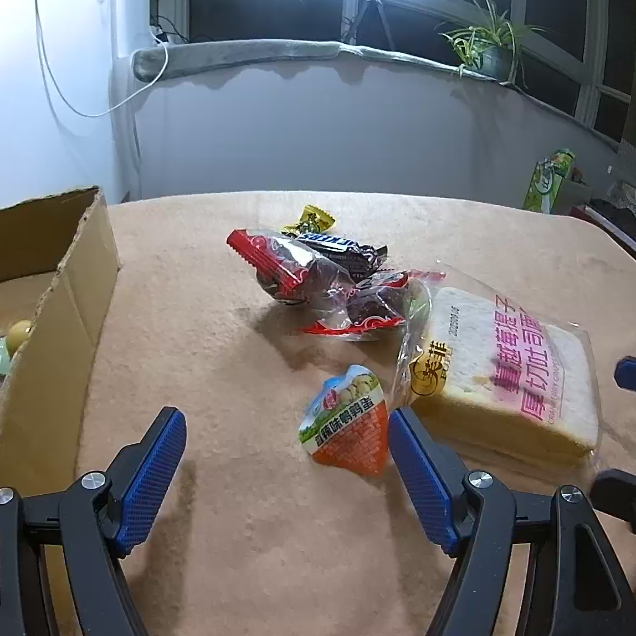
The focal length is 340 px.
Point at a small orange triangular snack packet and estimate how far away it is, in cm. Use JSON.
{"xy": [349, 430], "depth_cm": 12.6}
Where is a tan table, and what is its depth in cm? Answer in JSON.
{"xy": [239, 536], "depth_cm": 10.9}
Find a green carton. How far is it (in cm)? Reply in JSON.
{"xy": [549, 175], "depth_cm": 69.3}
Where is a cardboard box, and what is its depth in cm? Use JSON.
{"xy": [45, 341], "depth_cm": 10.6}
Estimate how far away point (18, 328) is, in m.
0.150
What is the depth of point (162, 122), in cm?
59.4
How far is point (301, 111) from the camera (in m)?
0.618
